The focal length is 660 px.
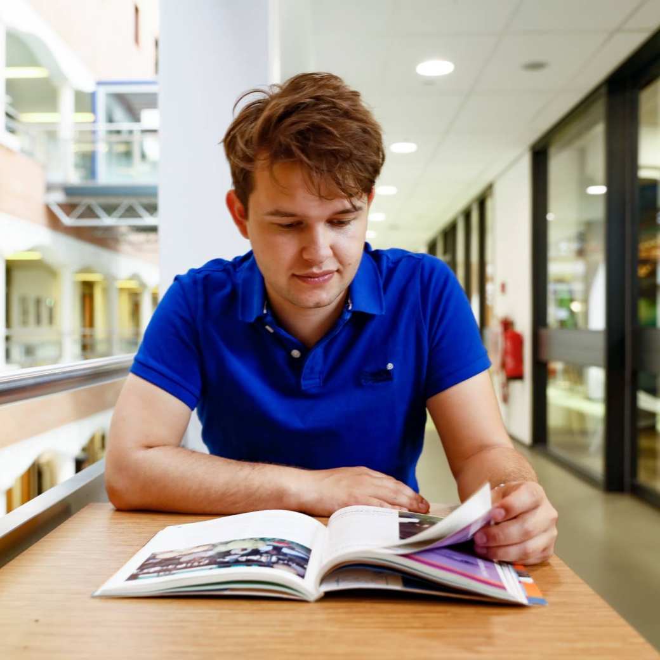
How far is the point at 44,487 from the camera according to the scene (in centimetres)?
146

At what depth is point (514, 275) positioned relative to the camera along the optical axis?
635 centimetres

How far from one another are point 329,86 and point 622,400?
360 centimetres

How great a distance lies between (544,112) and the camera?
15.8 feet

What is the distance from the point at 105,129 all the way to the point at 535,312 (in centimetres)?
436

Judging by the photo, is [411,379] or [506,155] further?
[506,155]

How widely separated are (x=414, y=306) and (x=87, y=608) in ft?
2.69

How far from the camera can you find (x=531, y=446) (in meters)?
5.91

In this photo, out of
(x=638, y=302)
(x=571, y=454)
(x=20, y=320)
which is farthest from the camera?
(x=571, y=454)

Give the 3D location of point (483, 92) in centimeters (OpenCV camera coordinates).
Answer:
(101, -156, 432)

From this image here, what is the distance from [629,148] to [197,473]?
152 inches

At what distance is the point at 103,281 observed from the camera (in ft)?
9.23

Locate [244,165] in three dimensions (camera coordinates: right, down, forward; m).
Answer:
(-0.15, -0.28, 1.12)

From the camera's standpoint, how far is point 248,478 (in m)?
1.04

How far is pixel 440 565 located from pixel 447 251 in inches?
397

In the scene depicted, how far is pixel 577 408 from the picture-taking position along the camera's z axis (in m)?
5.06

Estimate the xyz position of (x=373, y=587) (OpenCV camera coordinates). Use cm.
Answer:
(5, 28, 71)

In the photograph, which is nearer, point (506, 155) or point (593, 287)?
point (593, 287)

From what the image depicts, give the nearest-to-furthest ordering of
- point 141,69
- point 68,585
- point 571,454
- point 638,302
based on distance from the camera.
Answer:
point 68,585
point 141,69
point 638,302
point 571,454

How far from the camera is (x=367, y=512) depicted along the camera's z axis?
2.97ft

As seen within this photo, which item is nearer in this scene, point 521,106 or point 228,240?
point 228,240

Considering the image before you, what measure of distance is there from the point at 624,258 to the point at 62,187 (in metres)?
3.36

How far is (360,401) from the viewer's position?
1.25 m
